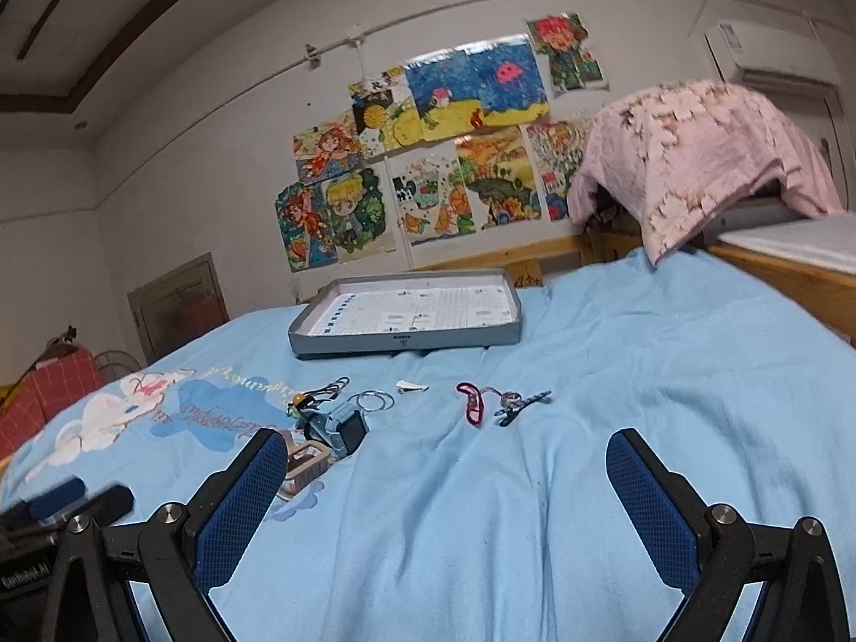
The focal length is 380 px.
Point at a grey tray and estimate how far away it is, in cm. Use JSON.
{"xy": [407, 340], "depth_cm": 52.8}
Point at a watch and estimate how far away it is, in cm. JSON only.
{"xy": [343, 432], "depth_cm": 33.7}
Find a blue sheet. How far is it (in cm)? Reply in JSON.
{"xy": [564, 524], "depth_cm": 18.9}
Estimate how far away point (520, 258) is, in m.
1.335
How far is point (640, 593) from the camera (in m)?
0.131
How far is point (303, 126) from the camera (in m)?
1.382
